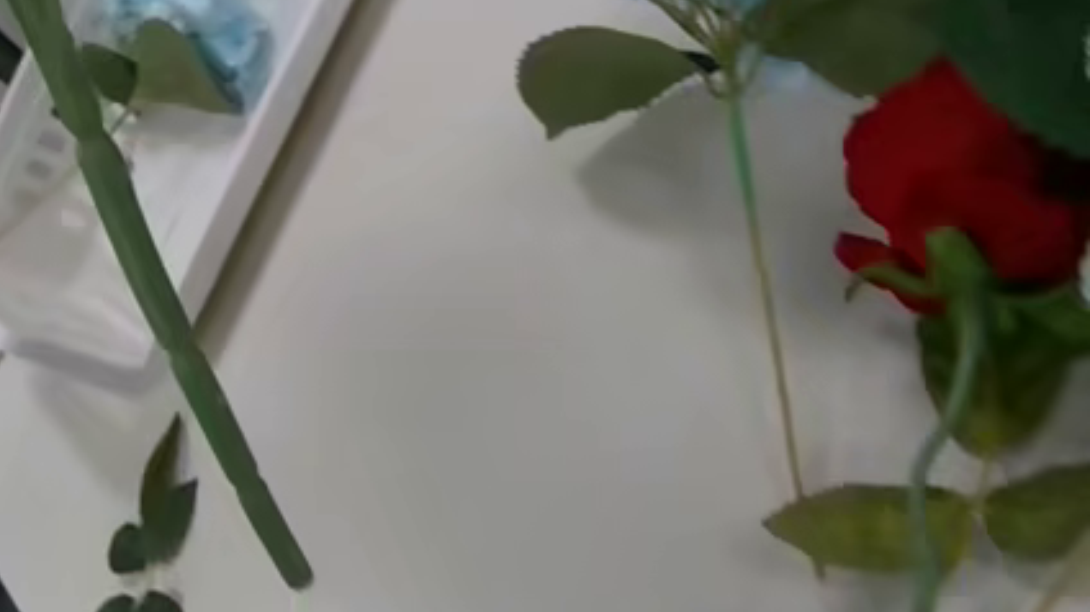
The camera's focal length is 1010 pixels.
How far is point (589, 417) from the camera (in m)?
0.426
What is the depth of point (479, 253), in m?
0.509
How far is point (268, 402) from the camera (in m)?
0.602
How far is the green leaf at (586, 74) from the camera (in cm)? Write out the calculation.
True span ~ 6.7 cm
Endpoints: (523, 95), (672, 46)
Span in the image = sqrt((672 - 523)**2 + (95 - 46)**2) = 157 px
Distance = focal length * true span / span in the image = 1010 * 6.7 / 157 = 43.1 cm
